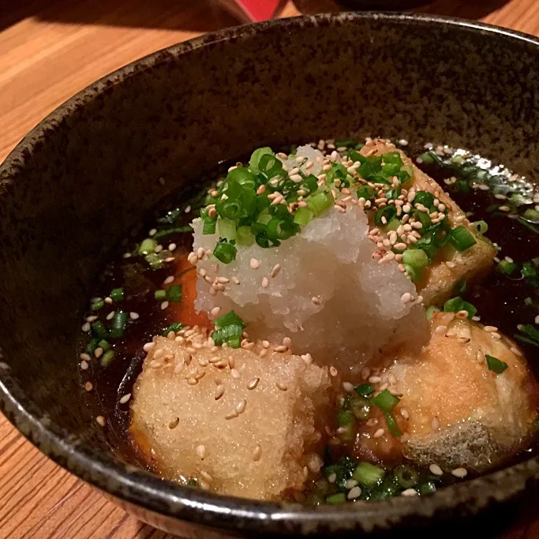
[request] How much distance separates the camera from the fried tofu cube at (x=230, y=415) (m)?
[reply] Approximately 0.213m.
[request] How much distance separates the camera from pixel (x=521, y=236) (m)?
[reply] Approximately 0.278m.
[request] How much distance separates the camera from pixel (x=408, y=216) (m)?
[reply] Approximately 0.253m.
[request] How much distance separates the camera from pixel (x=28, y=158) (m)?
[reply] Approximately 0.239m.
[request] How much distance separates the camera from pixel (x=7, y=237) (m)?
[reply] Approximately 0.228m.
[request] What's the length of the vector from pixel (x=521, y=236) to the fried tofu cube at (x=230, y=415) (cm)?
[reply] Approximately 10.8cm.
